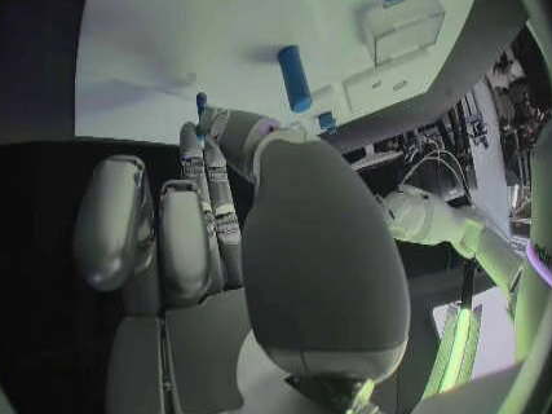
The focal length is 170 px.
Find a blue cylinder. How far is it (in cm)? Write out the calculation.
Position in the image: (296, 83)
Endpoints: (286, 46), (303, 112)
Span in pixels = √((303 − 286)² + (112 − 46)²) = 68 px
Real span ≈ 4.1 cm
Depth = focal length × real span ÷ span in pixels = 170 × 4.1 ÷ 68 = 10.2 cm
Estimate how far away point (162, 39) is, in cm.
8.0
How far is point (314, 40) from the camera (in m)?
0.115
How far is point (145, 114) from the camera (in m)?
0.152
